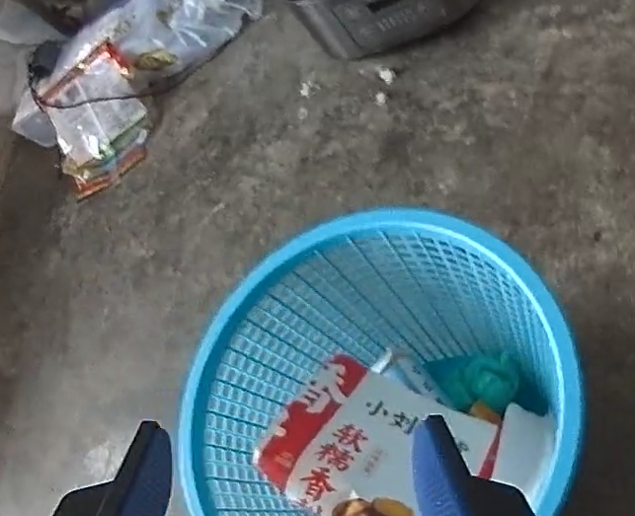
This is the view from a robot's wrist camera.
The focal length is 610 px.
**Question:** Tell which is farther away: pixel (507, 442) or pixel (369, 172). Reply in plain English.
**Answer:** Comparing pixel (369, 172) and pixel (507, 442), the more distant object is pixel (369, 172).

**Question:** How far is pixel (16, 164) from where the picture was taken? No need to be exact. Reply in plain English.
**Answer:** Pixel (16, 164) appears at a camera distance of 49 inches.

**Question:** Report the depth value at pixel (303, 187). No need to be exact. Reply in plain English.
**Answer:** From the lens, pixel (303, 187) is about 30 inches away.

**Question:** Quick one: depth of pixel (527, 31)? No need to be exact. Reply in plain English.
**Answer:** The distance from the camera to pixel (527, 31) comes out to 27 inches.

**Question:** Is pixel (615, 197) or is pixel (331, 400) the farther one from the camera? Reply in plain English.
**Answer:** From the camera's viewpoint, the farther of pixel (615, 197) and pixel (331, 400) is pixel (615, 197).

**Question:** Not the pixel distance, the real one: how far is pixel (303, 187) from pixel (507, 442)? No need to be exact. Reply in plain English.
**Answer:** The real-world distance between pixel (303, 187) and pixel (507, 442) is approximately 17 inches.

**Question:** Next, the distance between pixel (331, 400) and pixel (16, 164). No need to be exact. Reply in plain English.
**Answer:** Pixel (331, 400) and pixel (16, 164) sit about 43 inches from each other.

